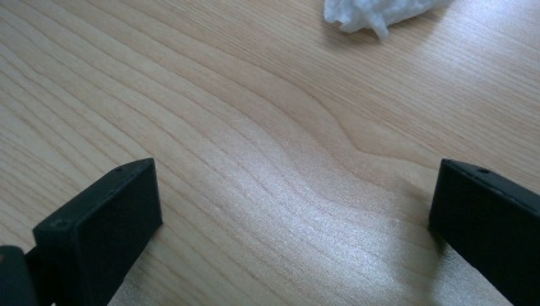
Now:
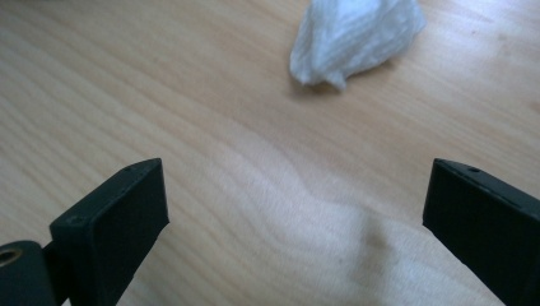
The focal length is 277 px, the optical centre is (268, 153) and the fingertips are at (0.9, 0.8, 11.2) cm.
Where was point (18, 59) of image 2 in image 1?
[19, 5]
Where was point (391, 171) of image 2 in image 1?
[446, 123]
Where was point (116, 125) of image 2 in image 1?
[128, 72]
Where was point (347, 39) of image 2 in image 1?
out of view
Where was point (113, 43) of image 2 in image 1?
out of view
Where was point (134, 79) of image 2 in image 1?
[148, 27]
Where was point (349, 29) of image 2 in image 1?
out of view
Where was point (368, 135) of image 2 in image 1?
[415, 86]
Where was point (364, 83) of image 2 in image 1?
[406, 34]
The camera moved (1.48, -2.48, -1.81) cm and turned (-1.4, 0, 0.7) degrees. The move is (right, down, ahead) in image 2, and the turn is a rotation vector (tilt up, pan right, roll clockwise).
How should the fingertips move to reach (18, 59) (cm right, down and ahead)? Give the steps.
In image 1: (19, 5)
Lens distortion: small
Without the rotation = (19, 5) rotated by (1.4, 0, -0.7) degrees = (14, -1)
Disparity in y = -1 − 59 = -60 px
Pixels from centre = -1 − 153 = -154 px
Depth = (focal length × move down − pixels from centre × move ahead) / disparity = (277 × (-2.48) − (-154) × (-1.81)) / (-60) = (-686.96 − 278.74) / (-60) = -965.7 / (-60) = 16.1 cm
Right of the camera ≈ -14.7 cm
Down from the camera ≈ -5.5 cm
Offset = (right, down, depth) − fingertips = (-14.7, -5.5, 16.1) − (0.9, 0.8, 11.2) = (-15.6, -6.3, 4.9) cm
Is that point where the fingertips would close? no
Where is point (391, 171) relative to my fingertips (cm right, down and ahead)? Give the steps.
In image 1: (446, 123)
Lens distortion: small
Without the rotation = (446, 123) rotated by (1.4, 0, -0.7) degrees = (446, 114)
Disparity in y = 114 − 171 = -57 px
Pixels from centre = 114 − 153 = -39 px
Depth = (focal length × move down − pixels from centre × move ahead) / disparity = (277 × (-2.48) − (-39) × (-1.81)) / (-57) = (-686.96 − 70.59) / (-57) = -757.55 / (-57) = 13.3 cm
Right of the camera = (x − centre x) × depth / focal length = (391 − 268) × 13.3 / 277 = 5.9 cm
Down from the camera = (y − centre y) × depth / focal length = (171 − 153) × 13.3 / 277 = 0.9 cm
Offset = (right, down, depth) − fingertips = (5.9, 0.9, 13.3) − (0.9, 0.8, 11.2) = (5.0, 0.1, 2.1) cm
Is that point where the fingertips would close? no
